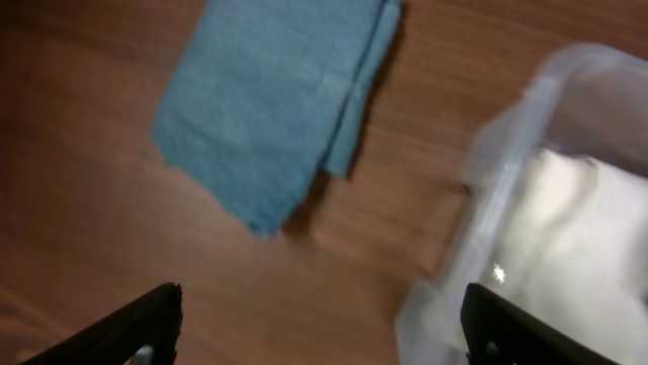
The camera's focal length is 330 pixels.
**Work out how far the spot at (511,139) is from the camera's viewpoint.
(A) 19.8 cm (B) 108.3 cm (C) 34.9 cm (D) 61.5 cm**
(A)

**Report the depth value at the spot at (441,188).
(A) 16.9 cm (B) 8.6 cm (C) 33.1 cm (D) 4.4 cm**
(C)

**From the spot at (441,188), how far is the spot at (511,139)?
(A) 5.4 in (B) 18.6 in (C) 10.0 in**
(A)

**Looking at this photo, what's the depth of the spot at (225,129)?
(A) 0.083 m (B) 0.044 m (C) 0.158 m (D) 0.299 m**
(D)

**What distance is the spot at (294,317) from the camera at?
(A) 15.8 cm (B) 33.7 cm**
(B)

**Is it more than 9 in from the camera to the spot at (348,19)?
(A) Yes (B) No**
(A)

